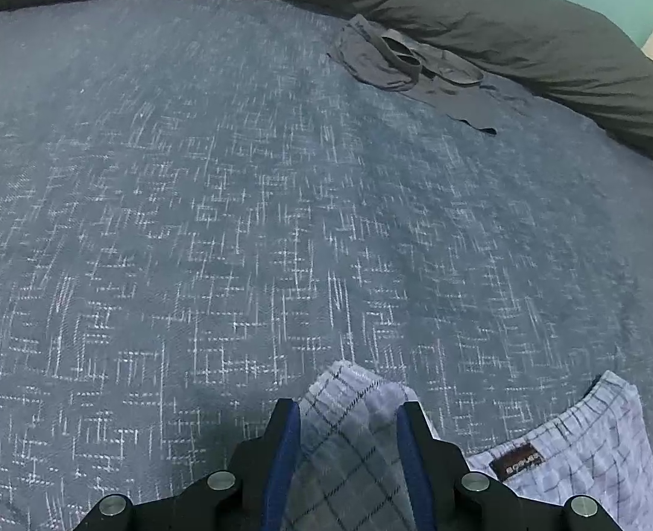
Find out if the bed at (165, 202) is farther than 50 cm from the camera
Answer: No
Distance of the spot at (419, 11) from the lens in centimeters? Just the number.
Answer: 46.5
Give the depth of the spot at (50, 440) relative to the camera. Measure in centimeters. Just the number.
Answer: 11.0
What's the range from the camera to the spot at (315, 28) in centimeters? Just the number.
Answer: 41.6
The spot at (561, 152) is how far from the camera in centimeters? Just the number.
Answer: 44.1
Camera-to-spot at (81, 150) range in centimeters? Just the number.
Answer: 20.2
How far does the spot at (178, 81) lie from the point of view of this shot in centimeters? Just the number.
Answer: 27.0
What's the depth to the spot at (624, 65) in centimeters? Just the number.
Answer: 51.2
